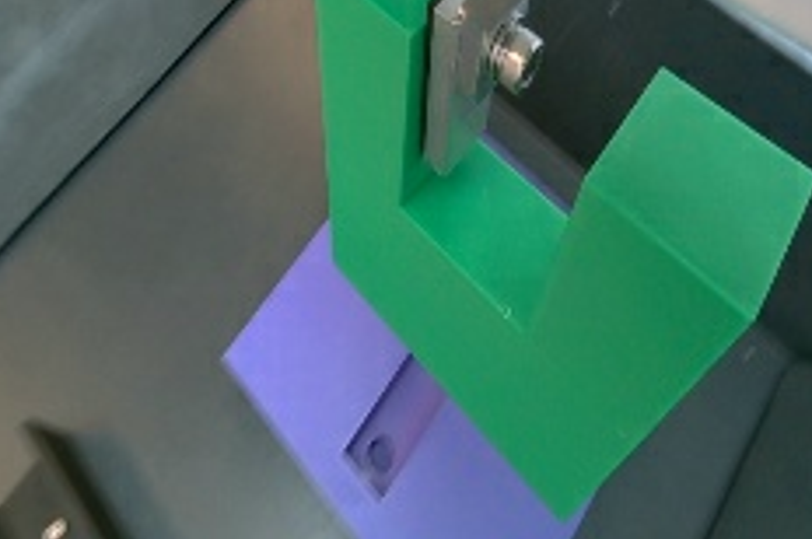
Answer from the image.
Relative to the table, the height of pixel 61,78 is 0.043 meters.
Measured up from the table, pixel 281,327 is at 0.054 meters.
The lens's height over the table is 0.428 meters.
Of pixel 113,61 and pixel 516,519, pixel 113,61 is lower.
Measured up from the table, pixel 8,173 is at 0.030 meters.
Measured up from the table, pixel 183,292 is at 0.000 meters.
